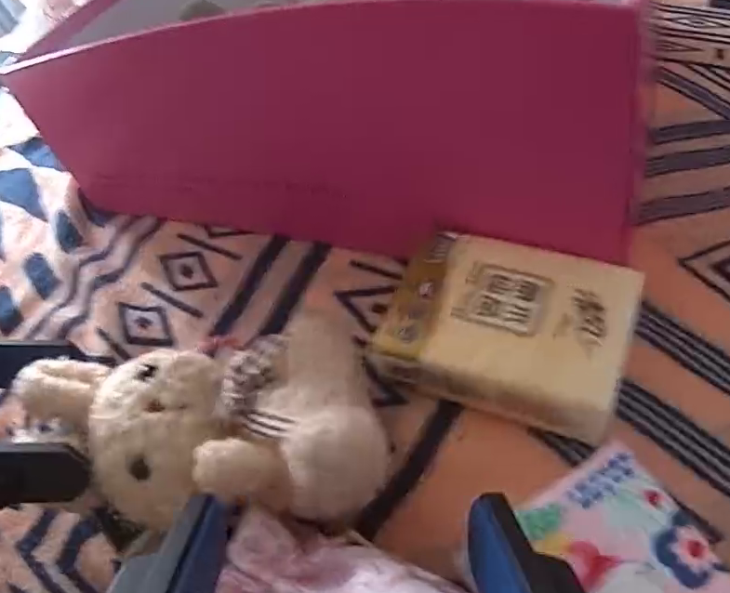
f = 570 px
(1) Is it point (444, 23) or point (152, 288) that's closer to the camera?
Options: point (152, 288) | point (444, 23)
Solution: point (444, 23)
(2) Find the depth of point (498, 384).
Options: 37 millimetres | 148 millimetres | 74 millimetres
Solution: 148 millimetres
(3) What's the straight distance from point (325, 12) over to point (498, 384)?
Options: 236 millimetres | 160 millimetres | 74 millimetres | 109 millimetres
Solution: 109 millimetres
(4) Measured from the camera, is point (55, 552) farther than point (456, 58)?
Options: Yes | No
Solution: Yes
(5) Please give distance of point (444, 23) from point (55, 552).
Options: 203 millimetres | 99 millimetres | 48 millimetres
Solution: 203 millimetres
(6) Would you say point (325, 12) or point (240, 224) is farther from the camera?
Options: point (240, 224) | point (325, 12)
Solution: point (240, 224)
